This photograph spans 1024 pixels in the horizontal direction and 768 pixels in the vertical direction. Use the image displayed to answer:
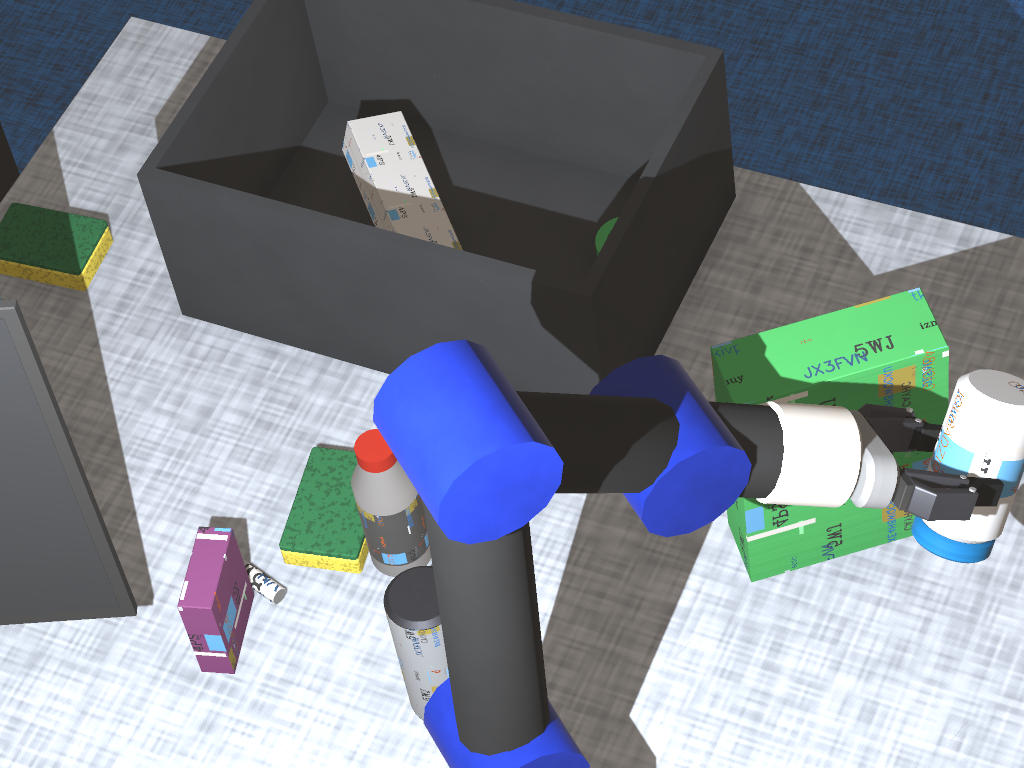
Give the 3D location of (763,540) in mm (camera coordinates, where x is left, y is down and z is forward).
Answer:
(-181, 113, 2084)

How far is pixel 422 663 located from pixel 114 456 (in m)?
0.383

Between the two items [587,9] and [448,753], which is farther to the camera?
[587,9]

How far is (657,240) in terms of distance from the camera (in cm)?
219.5

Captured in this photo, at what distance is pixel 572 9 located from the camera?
3709mm

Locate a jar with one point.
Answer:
(979, 452)

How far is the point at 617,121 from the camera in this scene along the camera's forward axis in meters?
2.327

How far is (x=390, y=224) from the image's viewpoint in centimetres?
229.9

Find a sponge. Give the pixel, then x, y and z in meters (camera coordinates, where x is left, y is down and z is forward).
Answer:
(325, 516), at (0.140, 0.100, 2.173)

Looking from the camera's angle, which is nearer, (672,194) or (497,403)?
(497,403)

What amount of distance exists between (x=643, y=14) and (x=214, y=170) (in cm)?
146.9

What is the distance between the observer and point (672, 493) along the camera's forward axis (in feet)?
5.921

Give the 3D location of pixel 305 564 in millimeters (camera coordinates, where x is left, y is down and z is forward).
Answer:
(155, 136, 2173)

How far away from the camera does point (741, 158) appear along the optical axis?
3.517 m

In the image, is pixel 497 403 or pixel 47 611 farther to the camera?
pixel 47 611

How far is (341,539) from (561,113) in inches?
16.59

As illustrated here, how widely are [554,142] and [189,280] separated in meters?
0.325

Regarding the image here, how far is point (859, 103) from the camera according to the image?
3.550 metres

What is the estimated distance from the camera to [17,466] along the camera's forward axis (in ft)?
6.089
